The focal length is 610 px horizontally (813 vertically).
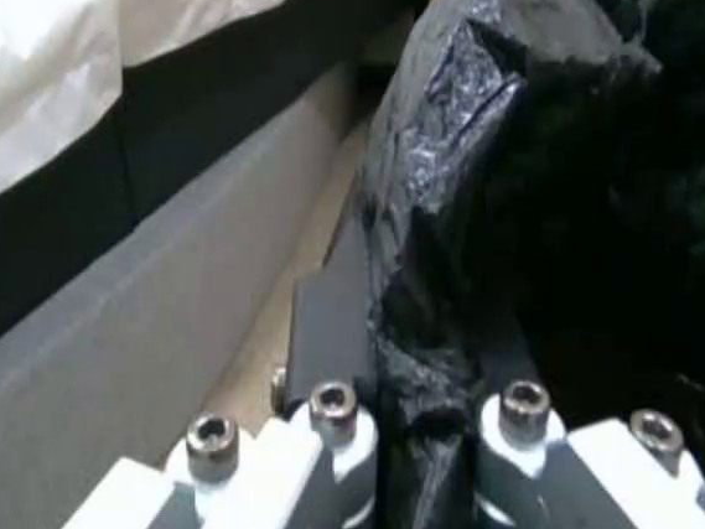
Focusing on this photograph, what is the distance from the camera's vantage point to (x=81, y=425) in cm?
52.3

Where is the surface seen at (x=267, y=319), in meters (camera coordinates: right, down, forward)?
(-0.119, 0.056, 0.826)

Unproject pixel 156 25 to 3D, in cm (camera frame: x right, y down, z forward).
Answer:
(-18.3, -16.7, 55.6)

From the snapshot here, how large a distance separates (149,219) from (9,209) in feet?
0.534

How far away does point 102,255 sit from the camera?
575mm

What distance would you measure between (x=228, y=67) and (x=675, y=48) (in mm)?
628

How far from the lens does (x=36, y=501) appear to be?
0.486 m

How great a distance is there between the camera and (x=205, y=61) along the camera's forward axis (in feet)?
2.230

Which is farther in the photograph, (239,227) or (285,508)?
(239,227)

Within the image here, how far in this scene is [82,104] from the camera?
472 mm

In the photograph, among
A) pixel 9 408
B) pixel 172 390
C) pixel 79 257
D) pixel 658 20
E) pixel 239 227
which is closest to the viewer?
pixel 658 20

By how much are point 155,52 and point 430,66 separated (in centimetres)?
51.5

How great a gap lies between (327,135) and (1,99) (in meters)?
0.750

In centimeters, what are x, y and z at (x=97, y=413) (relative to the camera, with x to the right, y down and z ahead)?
(-23.1, 10.1, 53.7)

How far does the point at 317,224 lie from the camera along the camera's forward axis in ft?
3.366

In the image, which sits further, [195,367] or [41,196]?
[195,367]

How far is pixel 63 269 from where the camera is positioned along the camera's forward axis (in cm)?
53.5

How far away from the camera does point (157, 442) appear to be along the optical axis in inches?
24.08

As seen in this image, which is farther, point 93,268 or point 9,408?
point 93,268

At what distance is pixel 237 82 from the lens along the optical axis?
2.436 feet

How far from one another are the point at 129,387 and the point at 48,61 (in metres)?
0.243

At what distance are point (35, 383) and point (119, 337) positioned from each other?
0.090 m

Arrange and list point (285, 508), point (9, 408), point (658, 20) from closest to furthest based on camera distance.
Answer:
point (285, 508) → point (658, 20) → point (9, 408)
